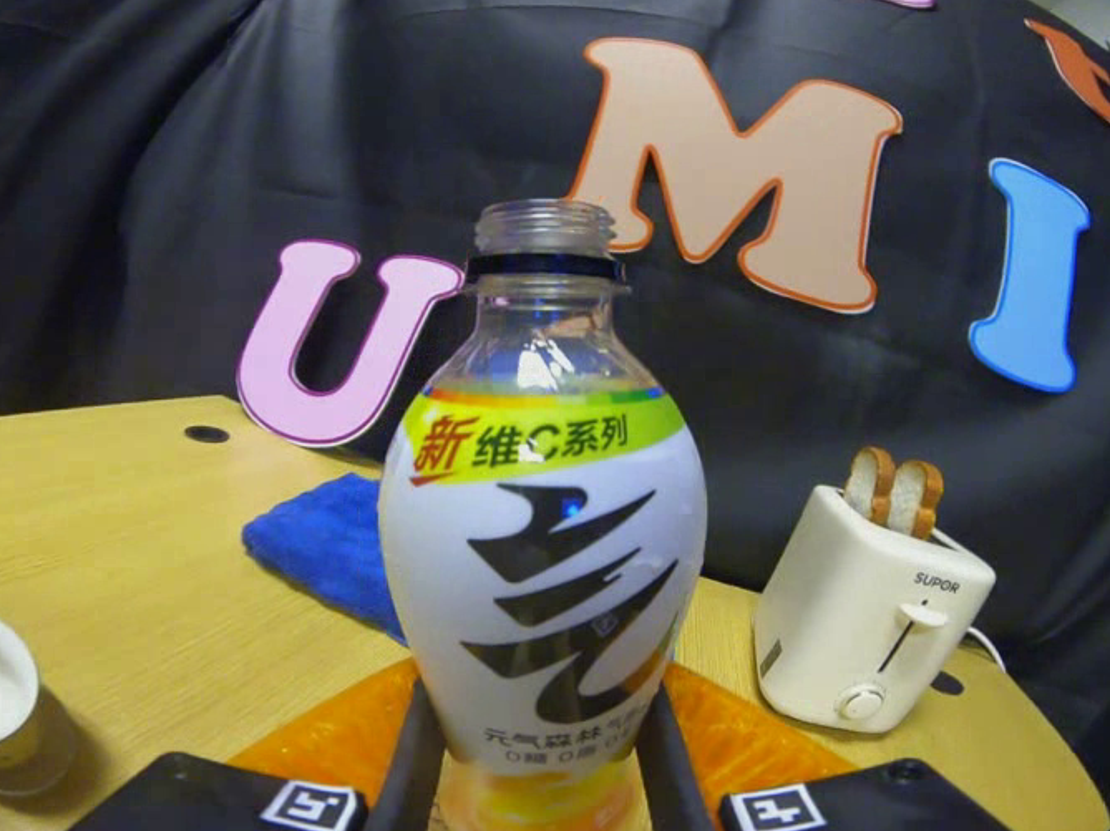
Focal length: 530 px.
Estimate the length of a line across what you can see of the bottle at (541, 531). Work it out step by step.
True size ≈ 6.1 cm
Edges: (387, 565), (705, 497)
Size in the image = √((705 - 387)² + (565 - 497)²) = 325 px
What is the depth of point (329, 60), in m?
0.611
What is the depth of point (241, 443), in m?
0.600
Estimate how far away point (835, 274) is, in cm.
50.7
